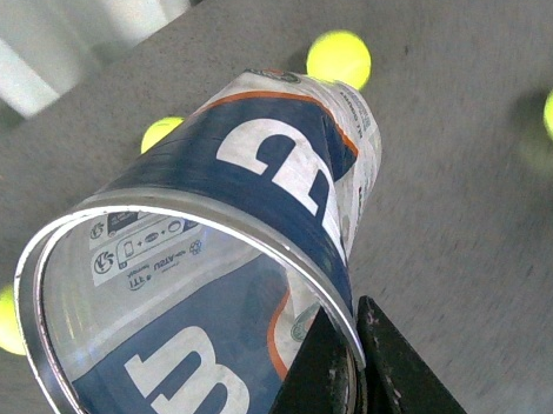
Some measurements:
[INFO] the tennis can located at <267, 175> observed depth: 9.4 centimeters.
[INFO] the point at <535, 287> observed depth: 42.0 centimeters.
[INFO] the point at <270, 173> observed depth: 9.5 centimeters.
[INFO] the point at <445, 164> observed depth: 47.3 centimeters.
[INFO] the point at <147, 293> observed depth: 12.9 centimeters.
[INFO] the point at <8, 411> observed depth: 43.1 centimeters.
